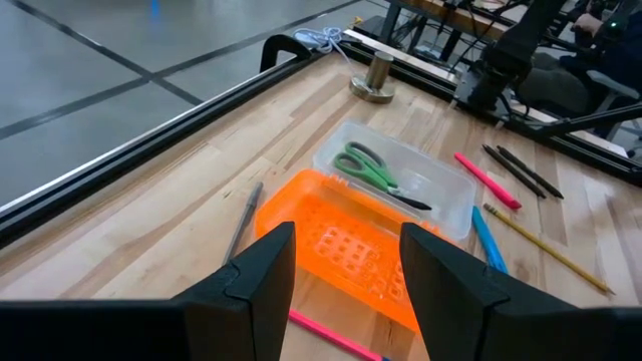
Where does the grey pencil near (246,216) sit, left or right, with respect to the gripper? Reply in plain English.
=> The grey pencil near (246,216) lies to the gripper's left.
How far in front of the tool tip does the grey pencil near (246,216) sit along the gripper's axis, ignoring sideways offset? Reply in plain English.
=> To be level with the grey pencil near (246,216), the gripper must still advance 10in.
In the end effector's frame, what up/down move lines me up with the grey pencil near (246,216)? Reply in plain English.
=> The up/down move of the end effector in its own frame that lines it up with the grey pencil near (246,216) is 4in down.
